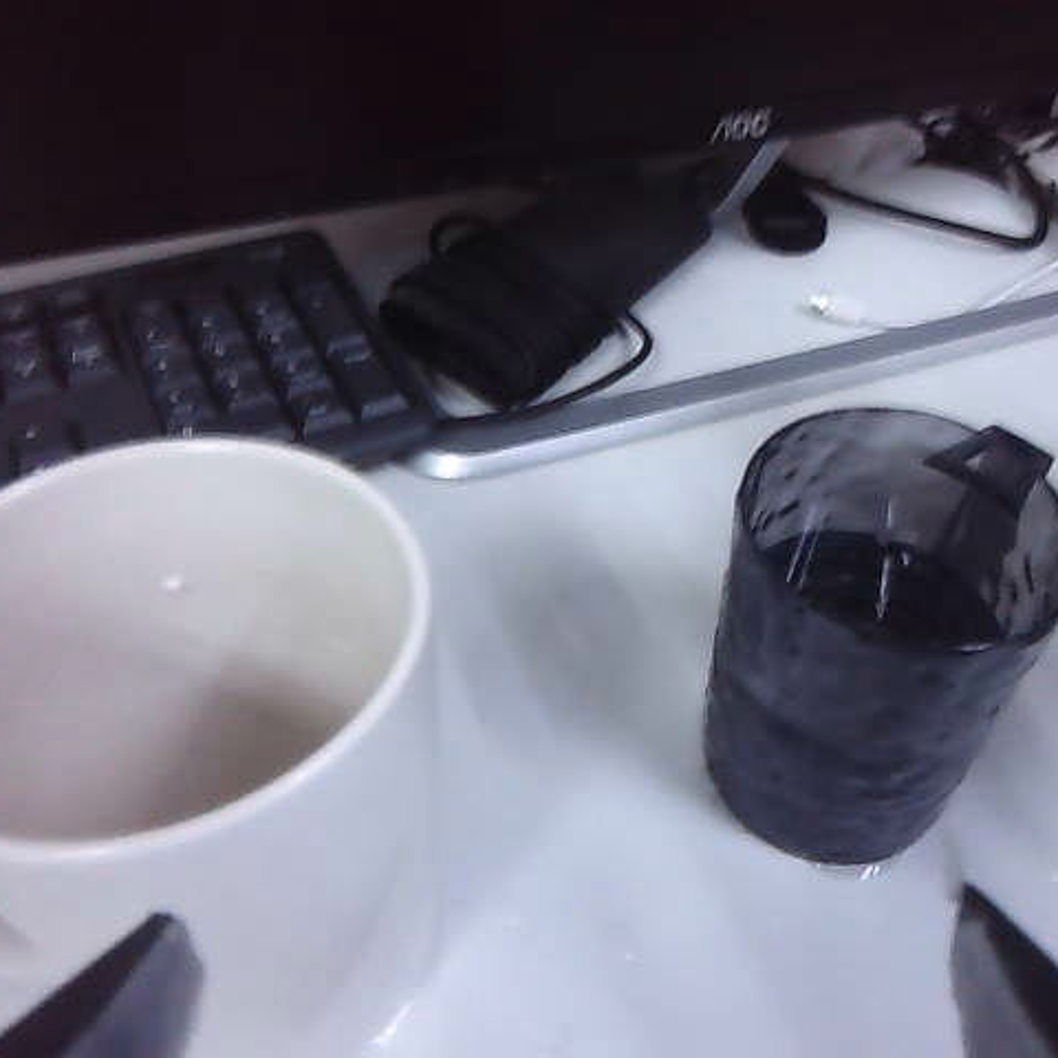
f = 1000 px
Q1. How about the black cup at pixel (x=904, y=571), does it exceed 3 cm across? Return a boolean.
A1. true

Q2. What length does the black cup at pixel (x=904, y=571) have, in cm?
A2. About 11.8 cm, I think.

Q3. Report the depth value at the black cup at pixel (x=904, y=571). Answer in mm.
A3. Close to 245 mm.

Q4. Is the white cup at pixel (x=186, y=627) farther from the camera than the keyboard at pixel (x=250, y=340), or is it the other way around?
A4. The keyboard lies farther out.

